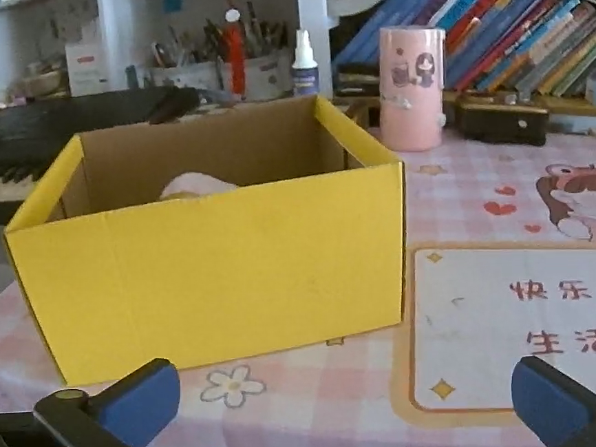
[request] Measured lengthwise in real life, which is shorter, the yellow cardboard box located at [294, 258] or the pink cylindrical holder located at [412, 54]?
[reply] pink cylindrical holder
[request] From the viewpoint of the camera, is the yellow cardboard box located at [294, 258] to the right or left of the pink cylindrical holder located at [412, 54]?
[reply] left
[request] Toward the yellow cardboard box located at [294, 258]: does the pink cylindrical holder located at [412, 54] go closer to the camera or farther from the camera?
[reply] closer
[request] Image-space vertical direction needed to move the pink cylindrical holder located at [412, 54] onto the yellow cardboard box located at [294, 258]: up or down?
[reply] down
